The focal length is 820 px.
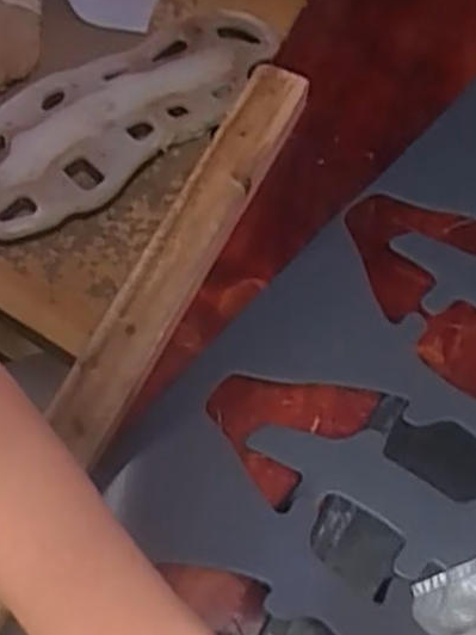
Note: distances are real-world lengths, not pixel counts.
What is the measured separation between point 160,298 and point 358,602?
0.592 feet

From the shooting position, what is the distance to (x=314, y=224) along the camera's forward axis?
1.590 ft

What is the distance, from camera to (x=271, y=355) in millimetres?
445

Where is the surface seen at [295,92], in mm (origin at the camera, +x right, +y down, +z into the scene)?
(32, -128, 491)

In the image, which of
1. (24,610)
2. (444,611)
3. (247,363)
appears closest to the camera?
(24,610)

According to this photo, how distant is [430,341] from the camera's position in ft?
1.49

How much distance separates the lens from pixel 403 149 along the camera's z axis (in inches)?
19.73

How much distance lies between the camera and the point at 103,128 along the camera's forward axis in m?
0.66

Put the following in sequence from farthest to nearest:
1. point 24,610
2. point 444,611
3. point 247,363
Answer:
point 247,363 > point 444,611 > point 24,610

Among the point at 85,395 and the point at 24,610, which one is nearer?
the point at 24,610

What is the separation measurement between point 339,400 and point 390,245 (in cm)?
9.9

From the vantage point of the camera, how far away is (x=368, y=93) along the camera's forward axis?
1.712 feet

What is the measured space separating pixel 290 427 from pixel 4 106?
392mm

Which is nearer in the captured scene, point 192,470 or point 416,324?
point 192,470

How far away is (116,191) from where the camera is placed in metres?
0.65

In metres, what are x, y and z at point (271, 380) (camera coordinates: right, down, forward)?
(0.017, 0.034, 0.440)

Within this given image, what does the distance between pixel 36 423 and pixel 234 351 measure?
169 mm

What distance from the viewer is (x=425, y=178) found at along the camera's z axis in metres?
0.49

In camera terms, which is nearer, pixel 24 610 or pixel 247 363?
pixel 24 610

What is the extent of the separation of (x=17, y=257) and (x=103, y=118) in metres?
0.13

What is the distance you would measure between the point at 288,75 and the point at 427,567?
0.28 metres

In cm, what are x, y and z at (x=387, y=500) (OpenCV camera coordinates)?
(7.4, 9.2, 41.5)

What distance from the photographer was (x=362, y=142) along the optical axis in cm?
50.8
